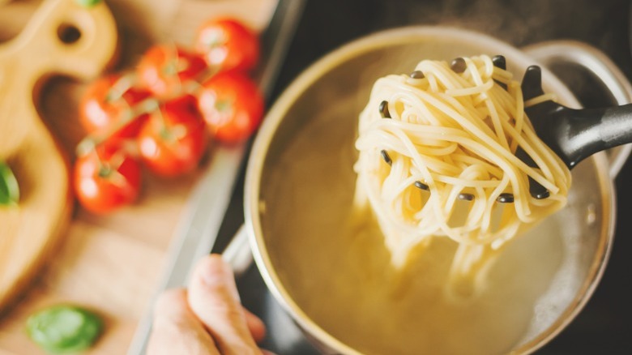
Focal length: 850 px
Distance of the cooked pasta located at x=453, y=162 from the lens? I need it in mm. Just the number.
414
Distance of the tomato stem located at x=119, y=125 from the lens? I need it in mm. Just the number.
533
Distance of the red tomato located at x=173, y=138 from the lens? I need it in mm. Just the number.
519
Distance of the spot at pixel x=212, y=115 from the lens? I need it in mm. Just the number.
540
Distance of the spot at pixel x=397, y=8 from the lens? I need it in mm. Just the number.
588
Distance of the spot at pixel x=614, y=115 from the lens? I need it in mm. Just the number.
394
